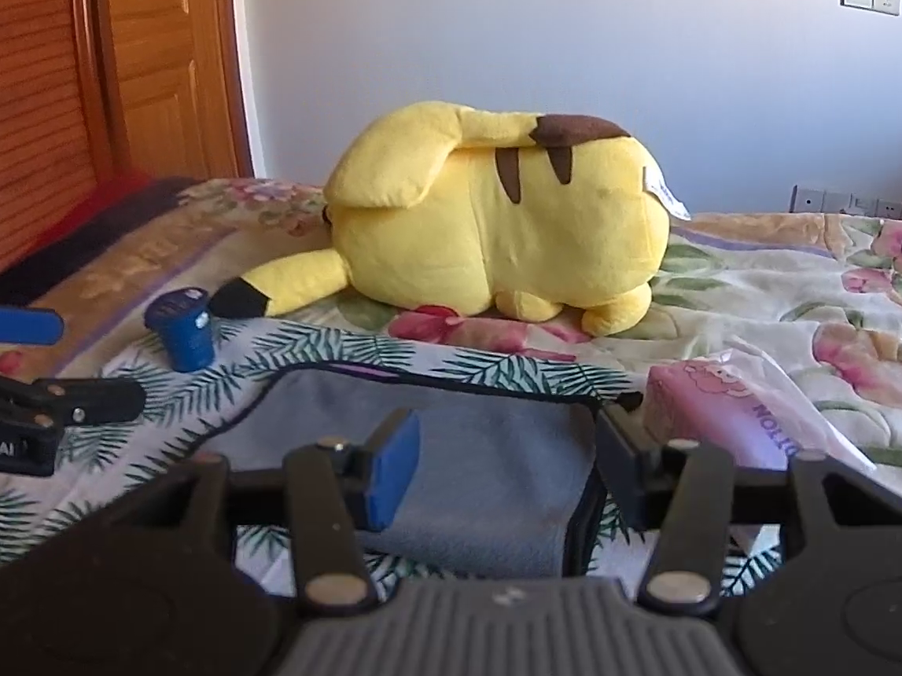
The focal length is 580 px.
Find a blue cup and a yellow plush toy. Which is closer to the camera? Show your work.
Blue cup: pixel (178, 314), depth ≈ 48.8 cm
Yellow plush toy: pixel (458, 207), depth ≈ 61.5 cm
Comparison: 48.8 < 61.5
Closer: blue cup
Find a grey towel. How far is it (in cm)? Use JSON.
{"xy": [506, 495], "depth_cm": 37.6}
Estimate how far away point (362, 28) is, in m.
1.628
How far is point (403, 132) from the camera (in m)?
0.607
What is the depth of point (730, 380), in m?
0.398
